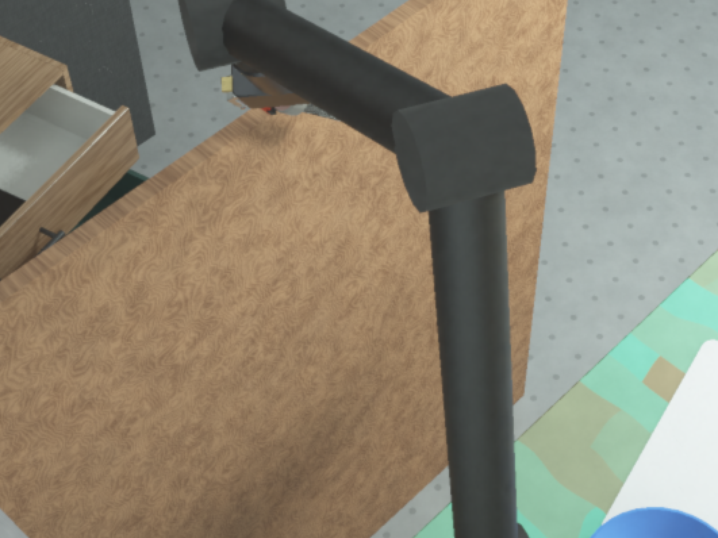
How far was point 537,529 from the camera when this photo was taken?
1.35m

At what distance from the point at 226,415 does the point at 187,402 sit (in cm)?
9.6

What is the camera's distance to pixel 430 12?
1.54 metres

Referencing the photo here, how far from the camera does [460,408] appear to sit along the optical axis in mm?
1021

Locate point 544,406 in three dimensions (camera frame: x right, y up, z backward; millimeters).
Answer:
(316, -234, -2435)

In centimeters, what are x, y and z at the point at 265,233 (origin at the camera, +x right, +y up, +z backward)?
(-10.1, 3.9, -154.9)

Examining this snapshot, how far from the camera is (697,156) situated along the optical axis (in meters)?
2.78

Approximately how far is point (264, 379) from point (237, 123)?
1.368 ft

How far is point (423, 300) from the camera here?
1.94 meters

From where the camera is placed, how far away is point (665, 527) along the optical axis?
1331 mm

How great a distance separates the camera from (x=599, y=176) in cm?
275.8

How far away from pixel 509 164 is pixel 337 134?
0.68m

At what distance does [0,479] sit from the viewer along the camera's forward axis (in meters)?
1.45

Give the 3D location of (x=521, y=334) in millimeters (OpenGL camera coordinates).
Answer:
(259, -105, -2279)

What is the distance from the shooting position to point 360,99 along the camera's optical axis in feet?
3.09
